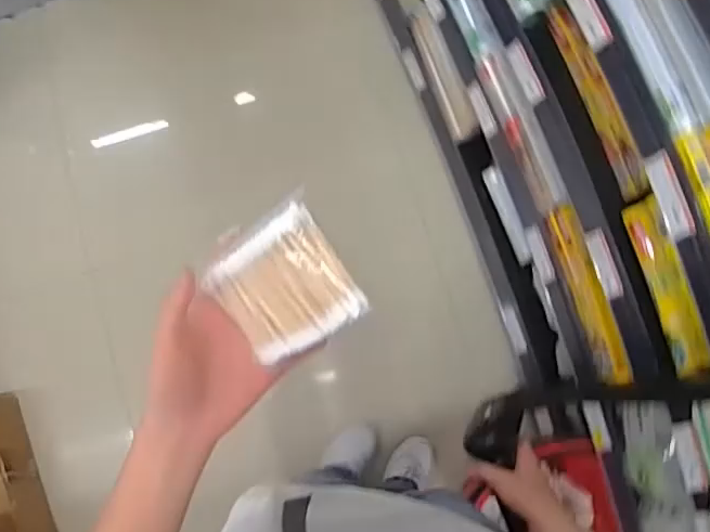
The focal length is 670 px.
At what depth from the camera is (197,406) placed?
43.4cm

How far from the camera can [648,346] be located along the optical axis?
0.912 metres

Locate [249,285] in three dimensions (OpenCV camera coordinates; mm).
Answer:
(-64, 12, 403)

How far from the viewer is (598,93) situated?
0.939 meters

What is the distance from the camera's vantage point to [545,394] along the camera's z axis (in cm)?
138.7

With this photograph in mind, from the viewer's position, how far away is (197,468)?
0.438 meters

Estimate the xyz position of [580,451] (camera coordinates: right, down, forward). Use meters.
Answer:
(0.460, 0.381, 1.268)

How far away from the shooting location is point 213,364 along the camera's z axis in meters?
0.437

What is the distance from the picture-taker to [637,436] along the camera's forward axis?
1022 mm

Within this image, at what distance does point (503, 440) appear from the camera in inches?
27.08

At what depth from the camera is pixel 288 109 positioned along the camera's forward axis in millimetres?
1742

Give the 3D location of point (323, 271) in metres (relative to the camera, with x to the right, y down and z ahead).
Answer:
(-0.017, 0.003, 0.372)

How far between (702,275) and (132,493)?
25.88 inches

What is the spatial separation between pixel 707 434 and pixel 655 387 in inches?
5.22
